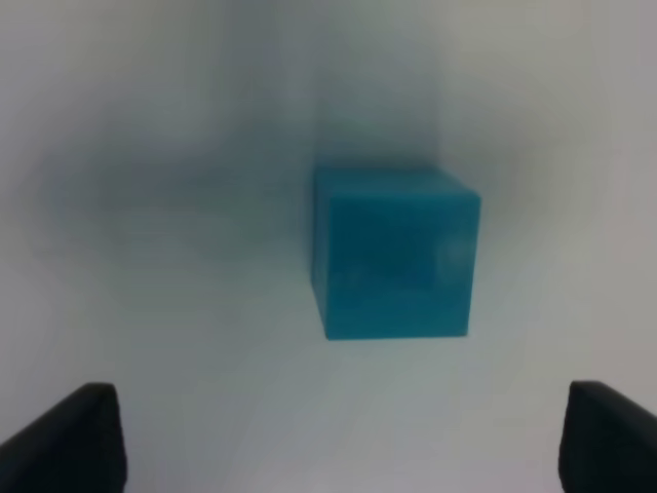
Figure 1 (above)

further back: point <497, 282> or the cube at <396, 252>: point <497, 282>
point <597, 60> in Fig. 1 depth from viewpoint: 7 in
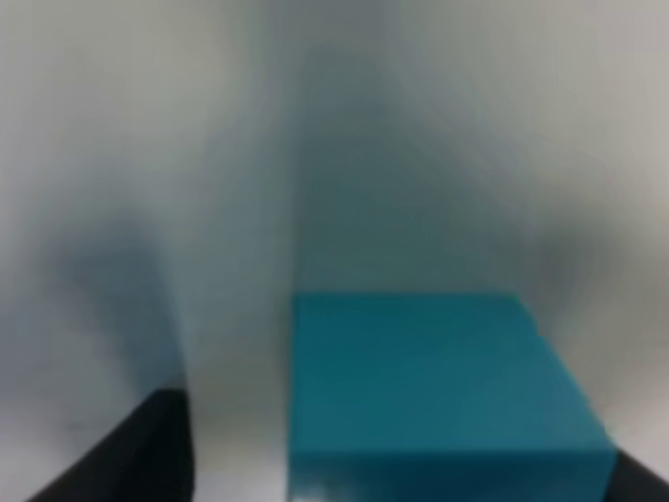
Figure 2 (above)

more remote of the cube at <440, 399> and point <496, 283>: point <496, 283>
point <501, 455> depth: 3 in
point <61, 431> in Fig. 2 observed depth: 4 in
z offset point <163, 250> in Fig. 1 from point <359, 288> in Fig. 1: 1 in
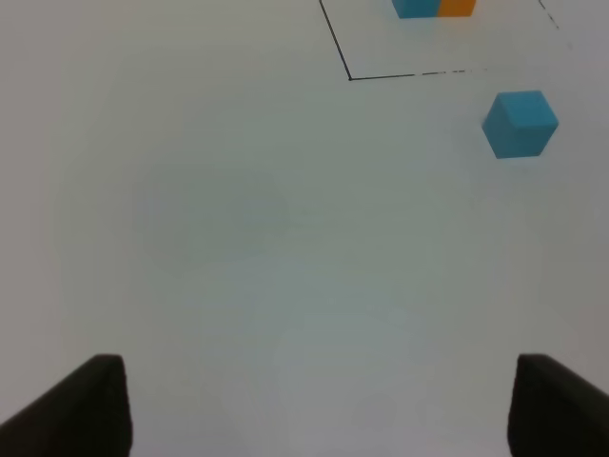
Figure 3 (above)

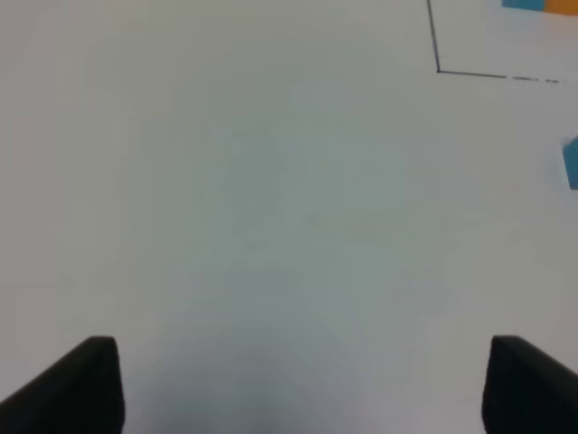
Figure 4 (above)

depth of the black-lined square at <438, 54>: 19 in
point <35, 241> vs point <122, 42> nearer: point <35, 241>
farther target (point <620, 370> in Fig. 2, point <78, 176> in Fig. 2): point <620, 370> in Fig. 2
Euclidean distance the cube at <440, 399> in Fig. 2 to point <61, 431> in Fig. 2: 3 in
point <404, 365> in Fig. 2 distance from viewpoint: 4 in
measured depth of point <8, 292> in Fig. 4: 13 in
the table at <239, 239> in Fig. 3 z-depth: 16 in
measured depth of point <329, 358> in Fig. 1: 8 in
